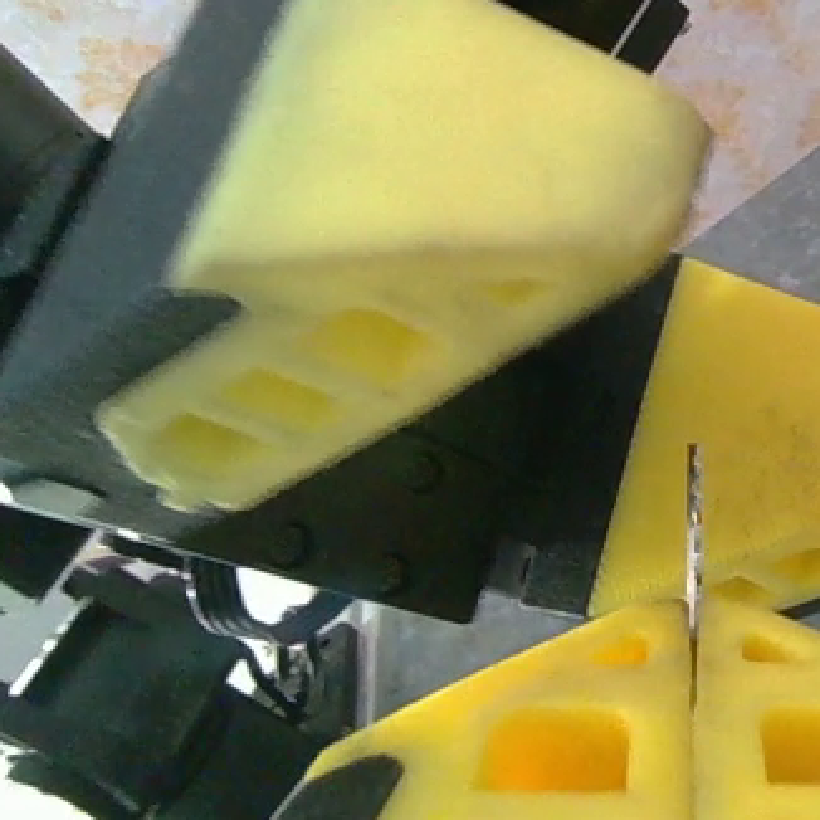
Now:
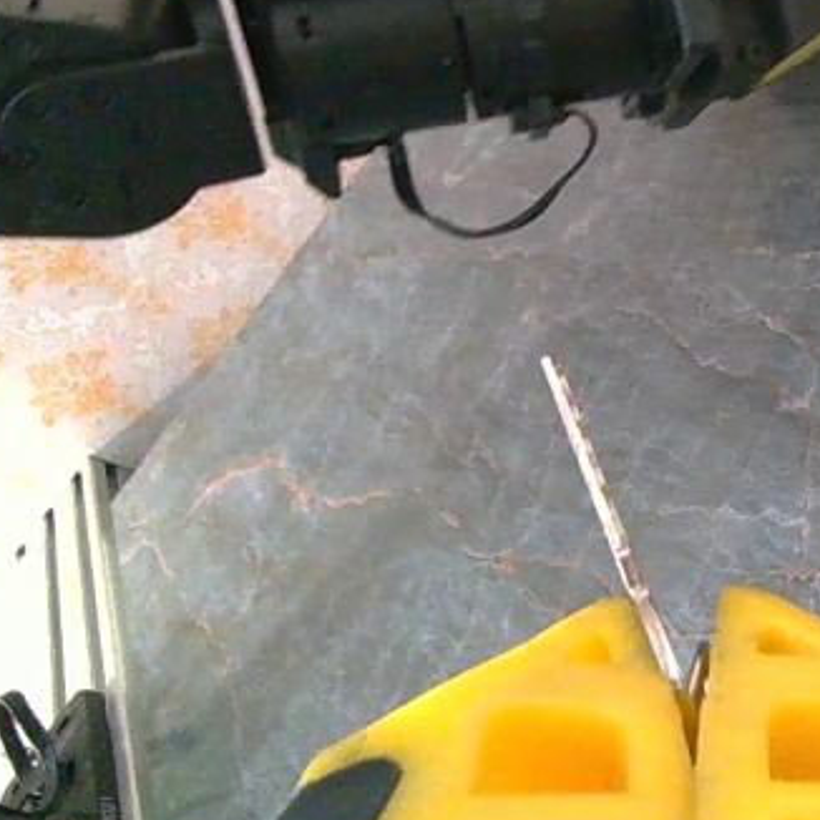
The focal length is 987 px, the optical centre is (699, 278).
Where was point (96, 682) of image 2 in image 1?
[353, 619]
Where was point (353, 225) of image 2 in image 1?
hidden
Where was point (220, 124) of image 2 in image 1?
moved
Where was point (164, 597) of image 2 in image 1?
hidden
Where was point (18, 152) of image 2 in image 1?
moved
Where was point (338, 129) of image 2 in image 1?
moved
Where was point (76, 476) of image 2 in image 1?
hidden
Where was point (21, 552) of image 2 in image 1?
hidden
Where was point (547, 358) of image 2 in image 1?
out of view
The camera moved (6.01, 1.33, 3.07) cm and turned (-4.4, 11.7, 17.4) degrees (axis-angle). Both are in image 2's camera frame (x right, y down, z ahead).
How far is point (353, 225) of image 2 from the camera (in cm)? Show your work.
In image 1: hidden, so can't triangulate
Depth by eye ≈ 56.4 cm
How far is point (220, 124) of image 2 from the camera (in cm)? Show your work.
In image 1: it moved, so can't triangulate
Depth by eye ≈ 24.0 cm
